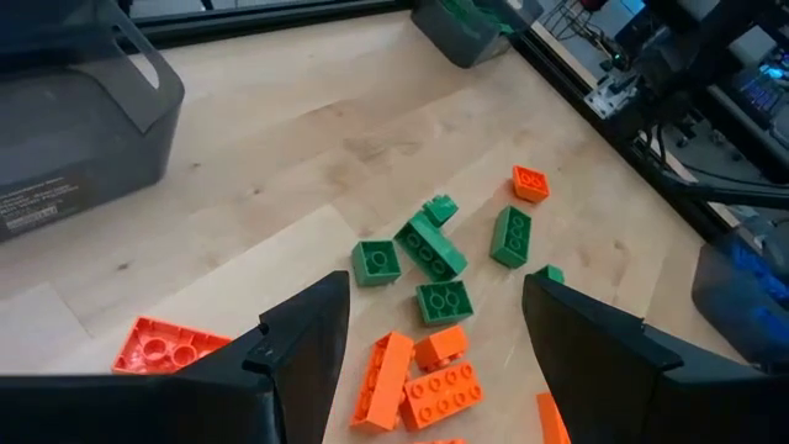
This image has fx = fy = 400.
Judging by the image, how wide do you think the green brick at pixel (513, 222) is?
(A) 6 cm
(B) 4 cm
(C) 2 cm
(B)
Which of the orange brick at pixel (445, 392) and the green brick at pixel (513, 222) is at the front, depth-wise?
(A) the orange brick
(B) the green brick
(A)
